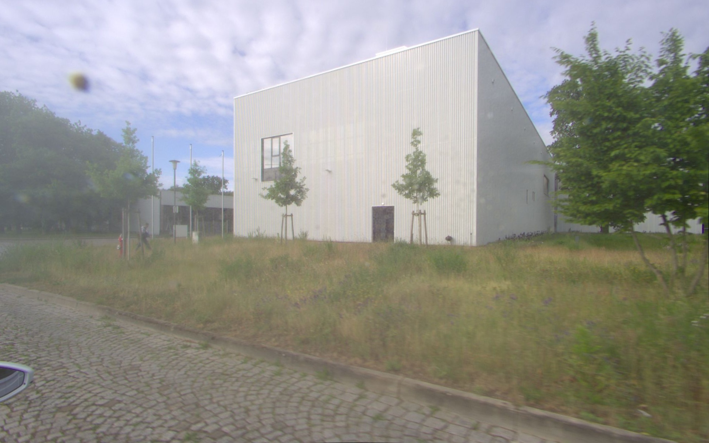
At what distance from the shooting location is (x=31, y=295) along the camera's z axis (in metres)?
8.53

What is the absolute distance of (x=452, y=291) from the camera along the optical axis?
7.26 metres

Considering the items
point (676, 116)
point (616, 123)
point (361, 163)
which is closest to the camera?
point (676, 116)

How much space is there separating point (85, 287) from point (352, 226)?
22.8 meters

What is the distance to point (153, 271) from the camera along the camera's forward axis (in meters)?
10.9

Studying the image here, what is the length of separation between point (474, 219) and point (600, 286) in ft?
61.3

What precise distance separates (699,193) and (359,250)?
44.2 feet

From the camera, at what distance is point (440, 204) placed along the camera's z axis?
26079 mm

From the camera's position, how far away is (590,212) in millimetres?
6552

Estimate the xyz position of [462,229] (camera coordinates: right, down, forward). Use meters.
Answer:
(7.47, 0.09, 25.23)

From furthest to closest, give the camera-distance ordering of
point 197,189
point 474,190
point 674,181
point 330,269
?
point 197,189 → point 474,190 → point 330,269 → point 674,181

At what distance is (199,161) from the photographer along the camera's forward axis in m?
26.8

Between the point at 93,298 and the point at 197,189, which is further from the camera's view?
the point at 197,189

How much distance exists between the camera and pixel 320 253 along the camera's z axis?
1466cm

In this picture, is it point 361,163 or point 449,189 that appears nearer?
point 449,189

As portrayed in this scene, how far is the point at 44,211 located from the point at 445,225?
45093 mm

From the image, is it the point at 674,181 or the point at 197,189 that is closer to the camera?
the point at 674,181

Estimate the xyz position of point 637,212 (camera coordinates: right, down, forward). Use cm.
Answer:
(457, -24, 586)

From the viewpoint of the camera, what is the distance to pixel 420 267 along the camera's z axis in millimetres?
9961

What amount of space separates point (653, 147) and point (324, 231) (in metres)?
27.0

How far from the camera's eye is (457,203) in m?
25.4

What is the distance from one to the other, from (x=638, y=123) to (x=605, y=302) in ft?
9.87

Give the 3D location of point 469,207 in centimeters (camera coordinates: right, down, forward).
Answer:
(789, -136, 2499)
